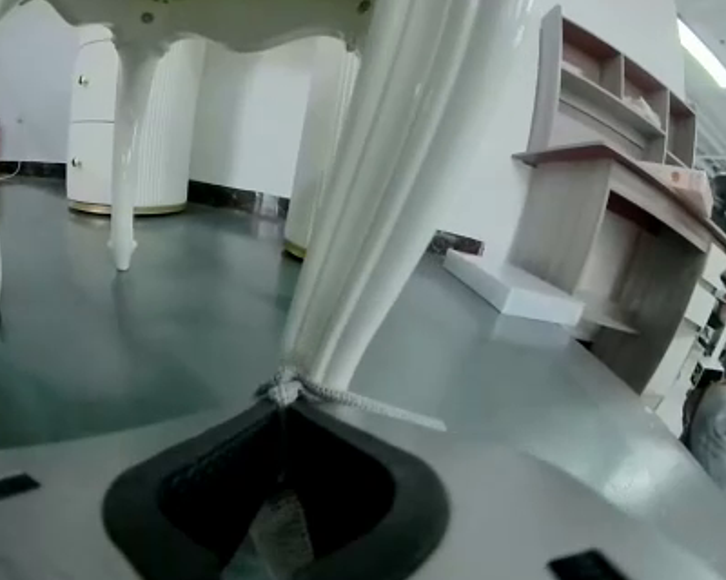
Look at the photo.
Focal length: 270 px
Depth estimate for pixel (184, 203), please. Report lengths in centimeters. No need to be exact.
=> 74
How far off is pixel (102, 37) from whoever took this picture? Report lengths in centimeters. No need to be exact.
=> 30
Estimate, in the real 3D scene, the distance from pixel (184, 203) to pixel (244, 113). Report lengths in centimeters. No need to be exact.
=> 44
